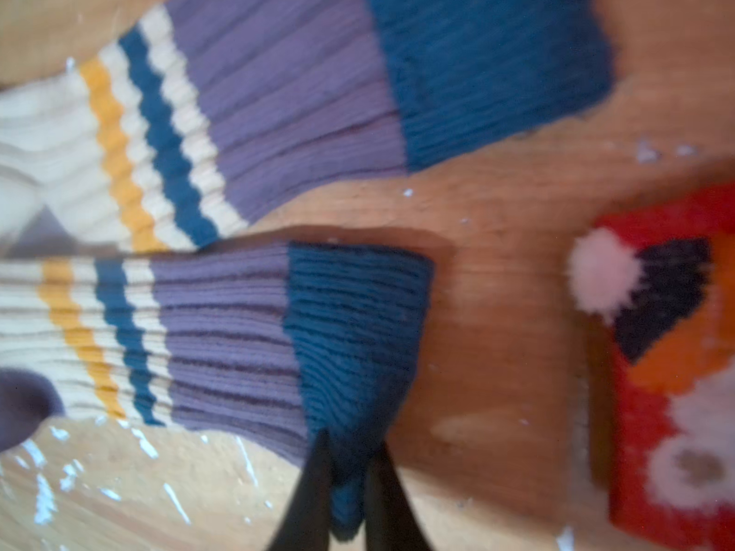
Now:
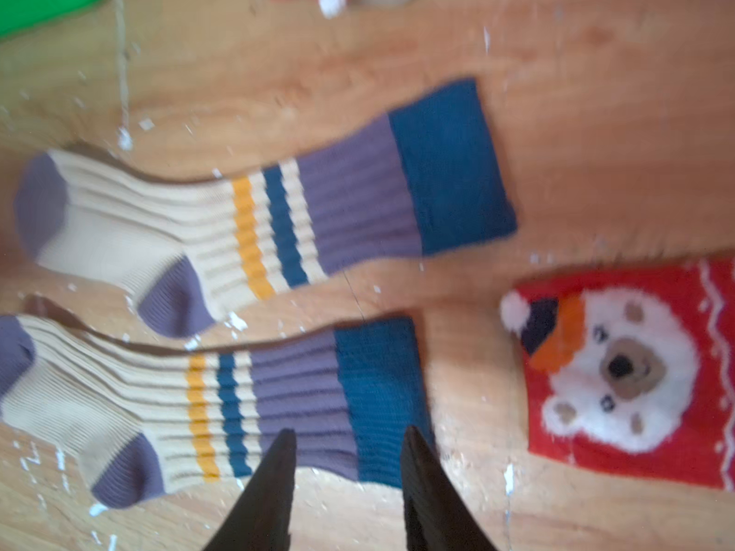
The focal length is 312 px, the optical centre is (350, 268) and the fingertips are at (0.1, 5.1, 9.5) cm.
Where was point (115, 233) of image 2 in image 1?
out of view
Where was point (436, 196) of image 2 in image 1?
[430, 34]
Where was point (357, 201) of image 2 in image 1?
[277, 71]
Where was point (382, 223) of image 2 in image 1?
[328, 111]
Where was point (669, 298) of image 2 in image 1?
out of view
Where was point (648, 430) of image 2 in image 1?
out of view
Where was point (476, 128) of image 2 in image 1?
out of view
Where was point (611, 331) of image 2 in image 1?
out of view
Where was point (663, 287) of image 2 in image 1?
out of view
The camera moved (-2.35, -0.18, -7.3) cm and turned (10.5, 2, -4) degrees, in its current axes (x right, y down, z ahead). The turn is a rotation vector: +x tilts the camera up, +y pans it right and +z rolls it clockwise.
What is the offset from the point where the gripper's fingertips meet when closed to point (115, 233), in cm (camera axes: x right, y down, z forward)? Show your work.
In image 1: out of view, so can't triangulate
Depth ≈ 22.2 cm
Right of the camera ≈ -16.7 cm
Down from the camera ≈ -2.3 cm
Offset = (right, down, depth) - fingertips = (-16.7, -2.3, 22.2) - (0.1, 5.1, 9.5) = (-16.8, -7.4, 12.7) cm
Would the fingertips close on that exact spot? no
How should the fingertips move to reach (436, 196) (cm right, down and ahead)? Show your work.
In image 1: (430, 34)
Lens distortion: small
Corrected for the turn = (430, 34) rotated by (-10.5, -2, 4) degrees = (423, 120)
Shift in y = 120 - 196 = -76 px
Pixels from centre = 120 - 268 = -148 px
Depth = (focal length · move down - pixels from centre · move ahead) / shift = (312 · (-0.18) - (-148) · (-7.3)) / (-76) = (-56.16 - 1080.4) / (-76) = -1136.56 / (-76) = 15.0 cm
Right of the camera ≈ 4.2 cm
Down from the camera ≈ -3.2 cm
Offset = (right, down, depth) - fingertips = (4.2, -3.2, 15.0) - (0.1, 5.1, 9.5) = (4.1, -8.3, 5.5) cm
Would the fingertips close on that exact spot? no
